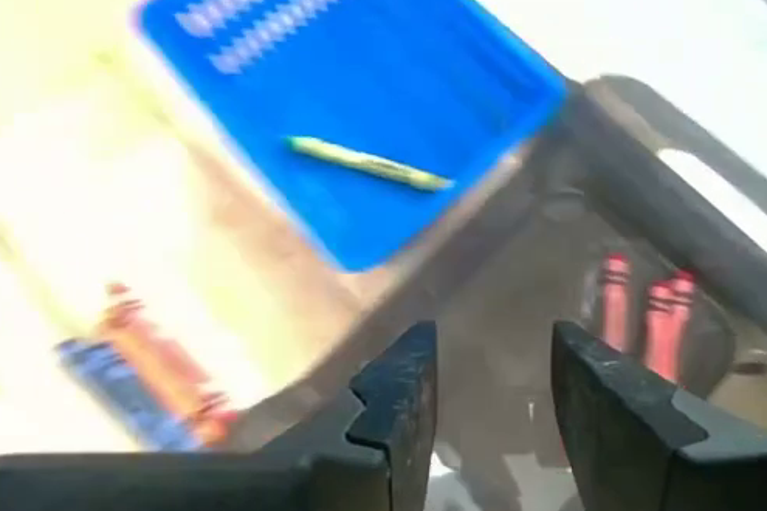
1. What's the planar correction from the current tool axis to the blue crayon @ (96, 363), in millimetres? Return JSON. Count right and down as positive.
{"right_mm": -176, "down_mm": 67}
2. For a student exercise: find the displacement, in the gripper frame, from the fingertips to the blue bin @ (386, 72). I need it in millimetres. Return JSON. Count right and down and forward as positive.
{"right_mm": -49, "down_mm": -57, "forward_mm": 187}
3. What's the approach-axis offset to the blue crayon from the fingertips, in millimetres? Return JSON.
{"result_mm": 102}
